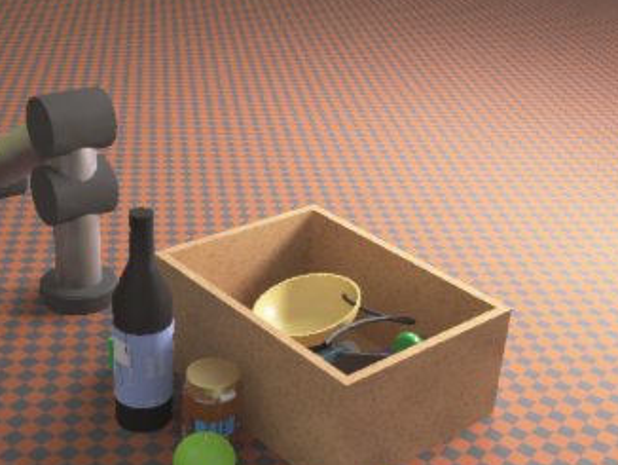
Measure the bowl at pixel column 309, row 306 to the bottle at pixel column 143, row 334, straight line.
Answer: Roughly 0.31 m in a straight line.
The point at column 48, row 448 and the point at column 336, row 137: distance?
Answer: ~1.26 m
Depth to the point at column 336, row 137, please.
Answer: 2.34 m.
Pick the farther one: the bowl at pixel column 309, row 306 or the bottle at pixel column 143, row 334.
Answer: It's the bowl.
